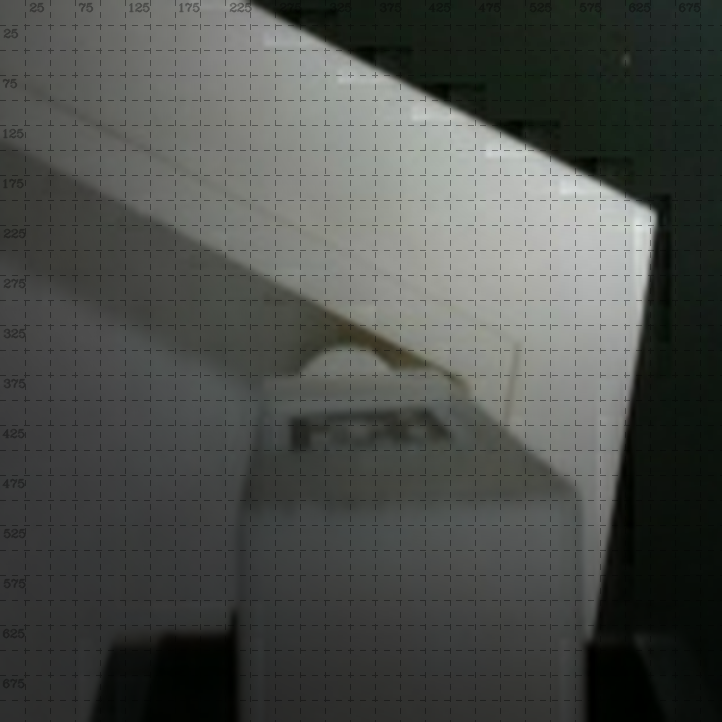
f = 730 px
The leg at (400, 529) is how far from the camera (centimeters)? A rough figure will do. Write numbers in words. seven centimetres
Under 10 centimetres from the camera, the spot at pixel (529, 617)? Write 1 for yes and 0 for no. 1
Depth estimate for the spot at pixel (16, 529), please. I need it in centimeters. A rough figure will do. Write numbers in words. sixteen centimetres
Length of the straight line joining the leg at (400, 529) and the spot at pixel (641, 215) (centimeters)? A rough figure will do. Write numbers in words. eight centimetres
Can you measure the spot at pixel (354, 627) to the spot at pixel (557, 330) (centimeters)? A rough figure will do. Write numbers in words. eight centimetres
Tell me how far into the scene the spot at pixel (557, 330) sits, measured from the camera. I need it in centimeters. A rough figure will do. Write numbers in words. thirteen centimetres
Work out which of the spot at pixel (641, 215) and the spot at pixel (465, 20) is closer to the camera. the spot at pixel (641, 215)
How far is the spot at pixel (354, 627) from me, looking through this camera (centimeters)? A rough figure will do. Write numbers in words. seven centimetres
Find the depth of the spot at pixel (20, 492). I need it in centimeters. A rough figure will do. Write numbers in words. sixteen centimetres
